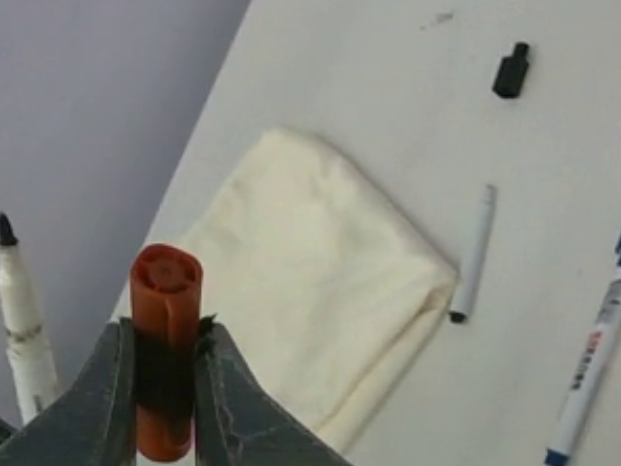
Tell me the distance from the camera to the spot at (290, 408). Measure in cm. 51.3 centimeters.
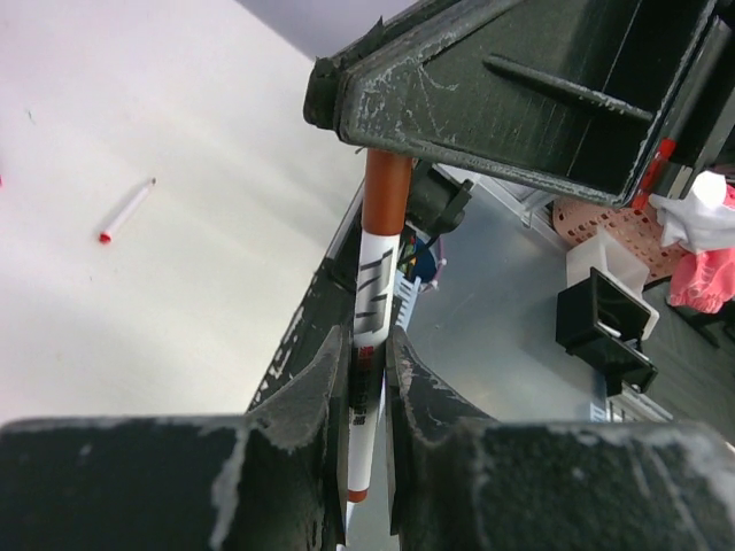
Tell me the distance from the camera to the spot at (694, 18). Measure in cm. 10.3 centimeters.
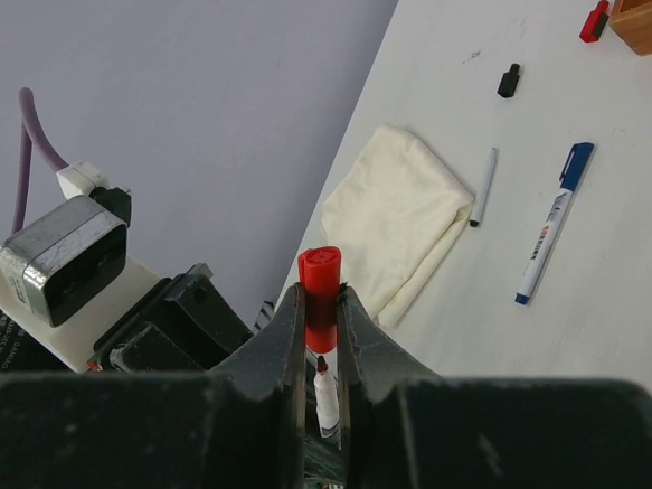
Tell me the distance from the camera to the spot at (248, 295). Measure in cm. 81.6 centimeters.
